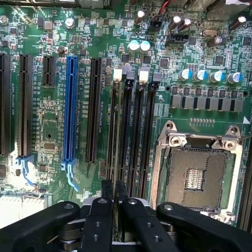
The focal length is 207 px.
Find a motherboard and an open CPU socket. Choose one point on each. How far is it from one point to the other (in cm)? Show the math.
Motherboard: pixel (55, 136), depth ≈ 19.2 cm
Open CPU socket: pixel (197, 179), depth ≈ 18.8 cm
Difference in the image plane ≈ 13.5 cm
Depth difference = 19.2 − 18.8 = 0.4 cm
Total distance = √(difference in the image plane² + depth difference²) = √(13.5² + 0.4²) = 13.5 cm
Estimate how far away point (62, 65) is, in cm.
18.4
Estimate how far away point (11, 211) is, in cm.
19.3
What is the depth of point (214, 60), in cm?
17.6
